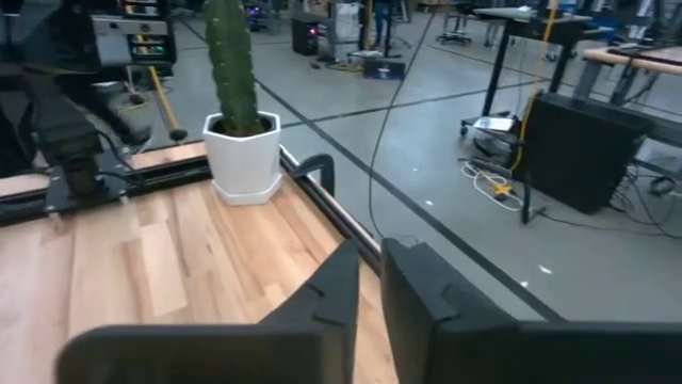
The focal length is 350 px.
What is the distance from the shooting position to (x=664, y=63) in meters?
1.79

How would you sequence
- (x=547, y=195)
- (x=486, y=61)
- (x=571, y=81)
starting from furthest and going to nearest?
(x=486, y=61), (x=571, y=81), (x=547, y=195)

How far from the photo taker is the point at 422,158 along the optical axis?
2715 millimetres

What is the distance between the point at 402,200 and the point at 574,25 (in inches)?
60.31

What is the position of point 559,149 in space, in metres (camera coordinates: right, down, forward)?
(1.341, -0.265, 2.069)

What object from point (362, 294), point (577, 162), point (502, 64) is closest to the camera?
point (362, 294)

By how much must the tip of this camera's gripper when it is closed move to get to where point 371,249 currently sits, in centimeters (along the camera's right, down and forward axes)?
(4.1, 6.7, 42.7)

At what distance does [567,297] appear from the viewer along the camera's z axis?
1.58 m

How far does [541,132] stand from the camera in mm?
2121

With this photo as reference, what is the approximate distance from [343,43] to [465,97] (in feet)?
7.58

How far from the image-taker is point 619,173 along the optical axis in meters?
1.90

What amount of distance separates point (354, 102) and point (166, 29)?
3.60m

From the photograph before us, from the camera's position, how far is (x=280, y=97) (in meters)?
3.88

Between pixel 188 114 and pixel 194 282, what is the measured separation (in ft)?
10.55

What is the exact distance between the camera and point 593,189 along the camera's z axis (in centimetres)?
200.8

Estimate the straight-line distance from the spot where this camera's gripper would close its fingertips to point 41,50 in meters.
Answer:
0.23

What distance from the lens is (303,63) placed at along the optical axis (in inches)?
202.88

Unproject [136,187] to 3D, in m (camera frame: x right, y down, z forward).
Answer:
(-0.386, -0.012, 0.656)

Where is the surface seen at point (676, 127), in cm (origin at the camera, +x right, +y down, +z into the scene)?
(176.8, -34.6, 178.9)

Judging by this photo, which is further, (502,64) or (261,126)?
(502,64)

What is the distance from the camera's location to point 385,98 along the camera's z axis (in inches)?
154.04

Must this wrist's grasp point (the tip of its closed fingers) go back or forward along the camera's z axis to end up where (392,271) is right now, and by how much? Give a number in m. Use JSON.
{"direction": "back", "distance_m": 0.019}

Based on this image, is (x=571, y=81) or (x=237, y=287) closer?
(x=237, y=287)

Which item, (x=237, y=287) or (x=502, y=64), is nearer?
(x=237, y=287)

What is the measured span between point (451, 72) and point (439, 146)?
2.53 m

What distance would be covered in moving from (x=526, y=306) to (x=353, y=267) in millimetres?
1746

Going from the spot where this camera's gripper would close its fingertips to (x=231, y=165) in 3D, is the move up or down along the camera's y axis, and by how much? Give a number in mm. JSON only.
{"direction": "up", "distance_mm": 66}
